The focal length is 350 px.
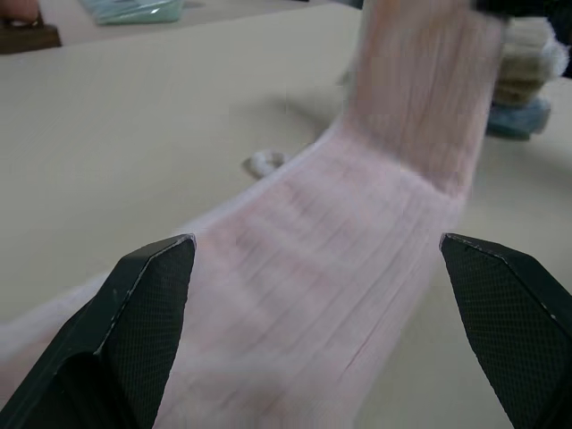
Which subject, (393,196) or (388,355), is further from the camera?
(393,196)

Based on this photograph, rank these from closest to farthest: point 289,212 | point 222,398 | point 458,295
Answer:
point 458,295 → point 222,398 → point 289,212

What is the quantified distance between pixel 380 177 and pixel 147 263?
0.697 ft

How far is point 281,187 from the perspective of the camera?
23.4cm

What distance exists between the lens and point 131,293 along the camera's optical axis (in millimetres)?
64

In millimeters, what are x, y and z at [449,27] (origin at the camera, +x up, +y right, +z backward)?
(126, 108, -232)

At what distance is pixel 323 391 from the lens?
0.142 meters

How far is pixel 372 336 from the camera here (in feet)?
0.535

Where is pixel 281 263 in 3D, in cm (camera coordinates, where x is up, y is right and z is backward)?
(-2.5, -0.3, -18.6)

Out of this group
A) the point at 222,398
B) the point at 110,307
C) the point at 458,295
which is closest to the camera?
the point at 110,307

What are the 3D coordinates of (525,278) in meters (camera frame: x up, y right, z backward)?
(-0.012, 0.047, -0.068)

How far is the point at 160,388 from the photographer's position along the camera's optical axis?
0.074 meters

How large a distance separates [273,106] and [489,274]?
10.95 inches

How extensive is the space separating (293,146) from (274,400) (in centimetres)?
19.1

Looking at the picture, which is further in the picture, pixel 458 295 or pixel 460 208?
pixel 460 208

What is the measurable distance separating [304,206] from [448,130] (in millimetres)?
123

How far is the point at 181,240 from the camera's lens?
3.65 inches

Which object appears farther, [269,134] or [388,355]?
[269,134]

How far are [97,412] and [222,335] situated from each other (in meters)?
0.096

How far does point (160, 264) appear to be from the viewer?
0.078 metres

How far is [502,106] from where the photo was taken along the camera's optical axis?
13.49 inches

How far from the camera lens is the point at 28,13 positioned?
34.0 cm

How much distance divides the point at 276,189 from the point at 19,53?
1.066 feet
